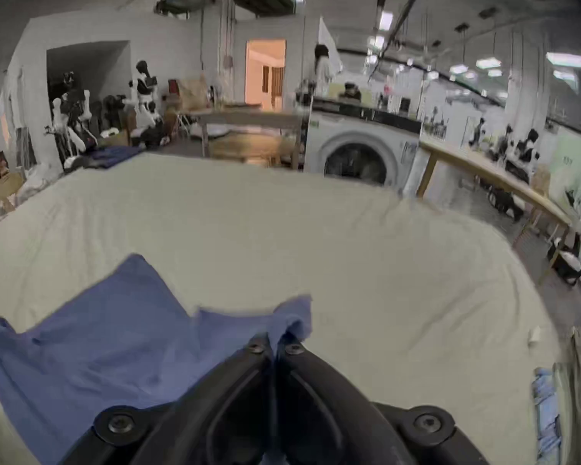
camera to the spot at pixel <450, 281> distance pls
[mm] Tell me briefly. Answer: 378 mm, roughly.
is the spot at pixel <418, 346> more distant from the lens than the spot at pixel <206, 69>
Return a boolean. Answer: False
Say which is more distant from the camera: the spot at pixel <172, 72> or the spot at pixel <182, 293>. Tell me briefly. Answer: The spot at pixel <172, 72> is the more distant one.
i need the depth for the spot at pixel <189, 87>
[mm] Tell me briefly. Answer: Roughly 1123 mm from the viewpoint.
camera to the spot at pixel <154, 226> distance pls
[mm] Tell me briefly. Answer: Close to 431 mm.
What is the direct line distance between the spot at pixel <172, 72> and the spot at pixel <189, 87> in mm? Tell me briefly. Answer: 4455 mm or so.
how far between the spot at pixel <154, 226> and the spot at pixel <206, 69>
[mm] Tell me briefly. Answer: Roughly 6092 mm.
